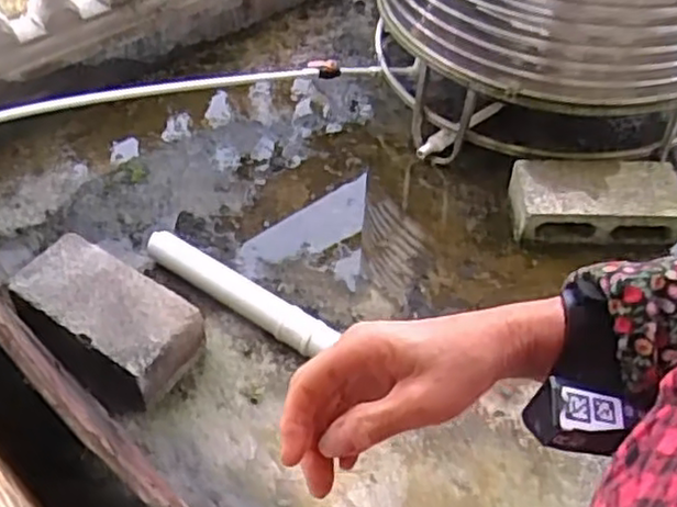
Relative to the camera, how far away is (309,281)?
1770 millimetres

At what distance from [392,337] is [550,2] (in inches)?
55.46

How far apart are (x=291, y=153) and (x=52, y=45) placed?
72.9 cm

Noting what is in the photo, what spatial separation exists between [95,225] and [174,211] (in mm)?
204

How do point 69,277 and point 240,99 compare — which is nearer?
point 69,277

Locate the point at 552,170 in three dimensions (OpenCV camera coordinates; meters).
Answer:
(0.527, -0.205, 1.864)

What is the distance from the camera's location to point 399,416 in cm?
38.7

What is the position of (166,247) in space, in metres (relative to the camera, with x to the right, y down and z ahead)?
(-0.408, -0.014, 1.746)

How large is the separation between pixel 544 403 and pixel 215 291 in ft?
4.472

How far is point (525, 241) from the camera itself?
5.977 ft

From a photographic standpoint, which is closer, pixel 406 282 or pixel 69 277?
pixel 69 277

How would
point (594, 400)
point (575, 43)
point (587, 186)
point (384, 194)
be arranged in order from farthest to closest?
point (384, 194), point (587, 186), point (575, 43), point (594, 400)

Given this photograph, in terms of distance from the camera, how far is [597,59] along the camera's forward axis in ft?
5.506

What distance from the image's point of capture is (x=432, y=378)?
38.8 centimetres

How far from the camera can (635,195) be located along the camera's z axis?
1804mm

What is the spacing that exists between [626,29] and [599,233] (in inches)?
18.64

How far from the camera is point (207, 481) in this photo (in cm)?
145.1

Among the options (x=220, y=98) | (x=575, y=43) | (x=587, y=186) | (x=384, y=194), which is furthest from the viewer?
(x=220, y=98)

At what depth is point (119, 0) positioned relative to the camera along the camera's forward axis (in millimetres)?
2108

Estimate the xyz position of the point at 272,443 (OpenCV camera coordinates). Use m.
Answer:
(-0.136, 0.390, 1.512)

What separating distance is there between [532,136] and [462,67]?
0.484 meters

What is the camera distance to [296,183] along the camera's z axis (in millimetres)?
1979
